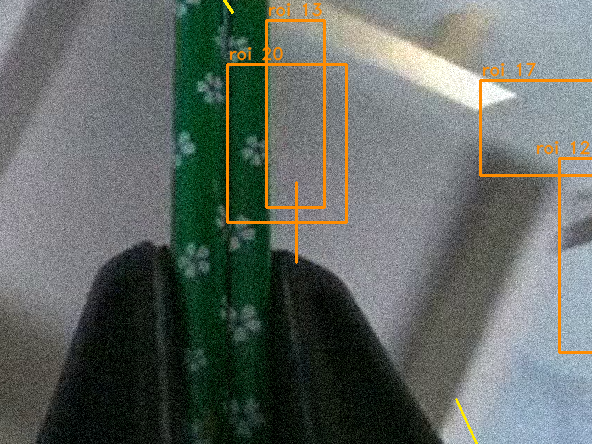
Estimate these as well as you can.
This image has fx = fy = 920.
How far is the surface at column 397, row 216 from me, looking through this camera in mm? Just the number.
687
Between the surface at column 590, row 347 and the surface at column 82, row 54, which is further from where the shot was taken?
surface at column 590, row 347
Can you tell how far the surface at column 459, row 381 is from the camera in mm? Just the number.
547
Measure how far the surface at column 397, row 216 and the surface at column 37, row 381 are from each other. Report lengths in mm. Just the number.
287
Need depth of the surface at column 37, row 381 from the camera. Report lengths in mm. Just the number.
634
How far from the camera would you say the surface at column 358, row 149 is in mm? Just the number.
690
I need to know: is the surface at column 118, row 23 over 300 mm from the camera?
yes
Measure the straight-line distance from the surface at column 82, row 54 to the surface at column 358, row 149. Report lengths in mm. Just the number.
213
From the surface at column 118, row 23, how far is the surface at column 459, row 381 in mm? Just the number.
346
